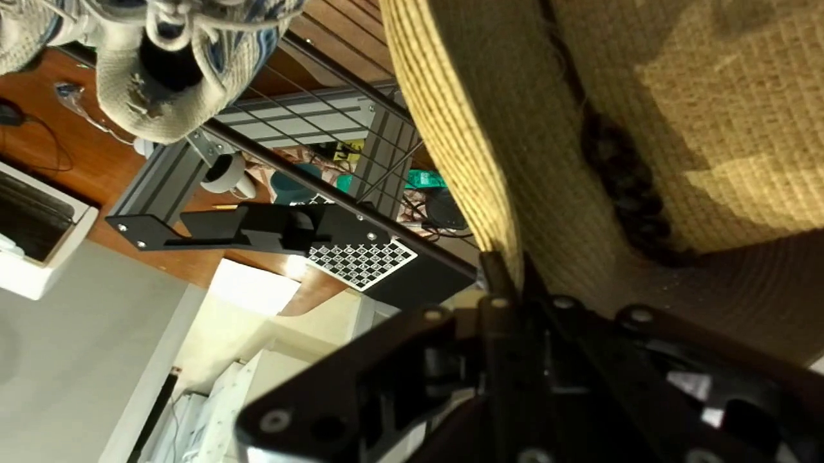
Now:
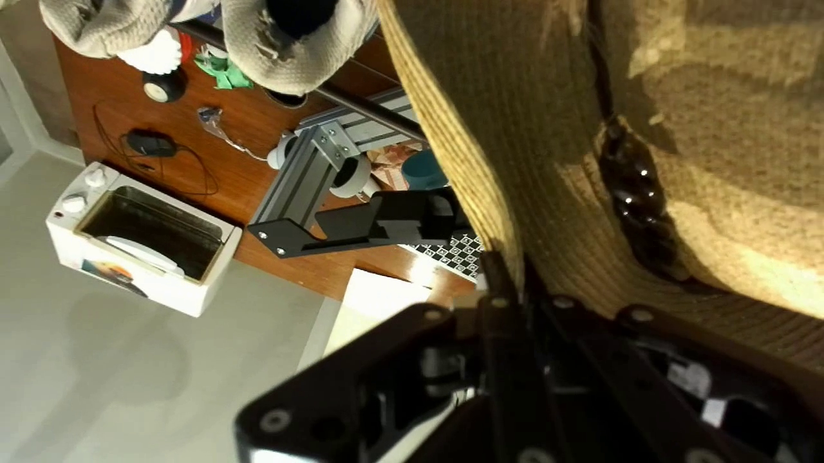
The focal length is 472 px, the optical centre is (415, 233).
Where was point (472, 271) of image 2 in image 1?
[340, 270]
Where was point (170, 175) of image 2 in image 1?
[14, 144]
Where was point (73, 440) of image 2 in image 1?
out of view
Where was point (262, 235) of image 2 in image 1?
[122, 228]
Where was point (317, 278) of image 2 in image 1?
[182, 265]
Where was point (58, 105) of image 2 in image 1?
out of view
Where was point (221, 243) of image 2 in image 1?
[72, 223]
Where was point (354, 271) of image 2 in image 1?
[222, 261]
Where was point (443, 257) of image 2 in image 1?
[312, 255]
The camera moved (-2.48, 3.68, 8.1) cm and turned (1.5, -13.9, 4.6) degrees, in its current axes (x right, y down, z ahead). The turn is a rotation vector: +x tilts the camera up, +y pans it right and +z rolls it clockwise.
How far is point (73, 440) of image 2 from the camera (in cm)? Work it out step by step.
Match in image 1: out of view, so can't triangulate
Depth: about 193.7 cm
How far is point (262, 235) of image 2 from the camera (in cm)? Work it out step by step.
Match in image 1: (122, 228)
Lens distortion: small
Without the rotation = (122, 228) rotated by (-1.5, 13.9, -4.6) degrees = (263, 257)
Shift in y = 257 - 235 = 22 px
Pixels from centre = 257 - 233 = 24 px
Depth = (focal length * move down - pixels from centre * move ahead) / shift = (472 * 3.68 - 24 * 8.1) / 22 = (1736.96 - 194.4) / 22 = 1542.56 / 22 = 70.1 cm
